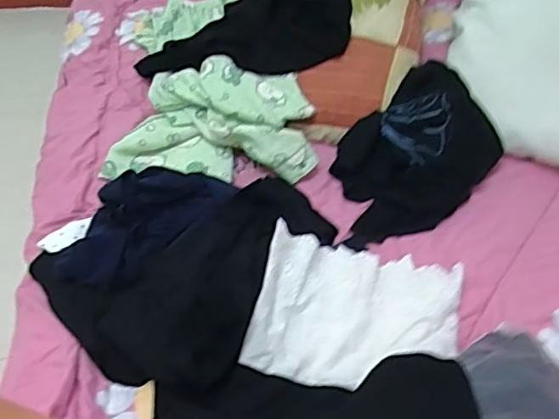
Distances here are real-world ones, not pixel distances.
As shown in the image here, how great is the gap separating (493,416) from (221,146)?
571mm

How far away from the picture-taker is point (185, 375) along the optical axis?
71.0cm

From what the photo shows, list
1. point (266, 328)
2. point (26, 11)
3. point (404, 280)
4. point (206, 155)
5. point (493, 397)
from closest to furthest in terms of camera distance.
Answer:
point (493, 397), point (266, 328), point (404, 280), point (206, 155), point (26, 11)

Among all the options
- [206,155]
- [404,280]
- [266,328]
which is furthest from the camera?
[206,155]

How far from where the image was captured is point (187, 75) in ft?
3.321

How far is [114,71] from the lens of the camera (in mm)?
1089

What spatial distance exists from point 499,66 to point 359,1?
262mm

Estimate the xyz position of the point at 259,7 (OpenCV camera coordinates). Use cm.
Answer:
(-3.6, -36.3, 102.8)

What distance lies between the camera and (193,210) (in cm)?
80.2

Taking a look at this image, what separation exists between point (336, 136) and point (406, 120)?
0.124 m

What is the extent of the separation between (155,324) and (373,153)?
0.429 metres

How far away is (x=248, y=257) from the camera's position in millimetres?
755

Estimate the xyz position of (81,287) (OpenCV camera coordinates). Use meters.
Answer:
(-0.275, 0.108, 0.797)

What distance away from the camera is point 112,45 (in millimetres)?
1131

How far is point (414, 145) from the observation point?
906mm

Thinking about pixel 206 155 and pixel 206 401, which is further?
pixel 206 155

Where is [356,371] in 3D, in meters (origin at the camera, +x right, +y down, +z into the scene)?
(0.098, 0.207, 0.734)

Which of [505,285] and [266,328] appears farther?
[505,285]

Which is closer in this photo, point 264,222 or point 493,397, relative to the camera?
point 493,397

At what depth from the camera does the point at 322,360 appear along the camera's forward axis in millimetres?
744

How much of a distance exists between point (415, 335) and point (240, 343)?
0.753 ft

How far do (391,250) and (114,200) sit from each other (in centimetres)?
41.5

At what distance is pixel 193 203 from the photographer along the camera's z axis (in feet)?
2.659
